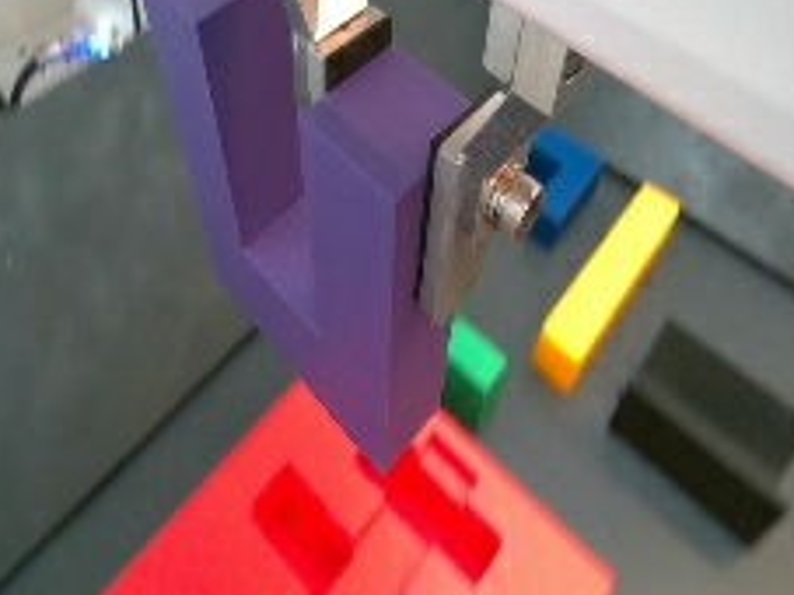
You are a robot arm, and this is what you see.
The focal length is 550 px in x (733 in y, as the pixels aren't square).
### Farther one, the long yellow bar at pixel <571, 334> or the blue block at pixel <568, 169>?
blue block

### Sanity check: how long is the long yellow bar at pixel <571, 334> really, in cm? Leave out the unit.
20.5

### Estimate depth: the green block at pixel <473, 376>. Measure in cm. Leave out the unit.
42.5

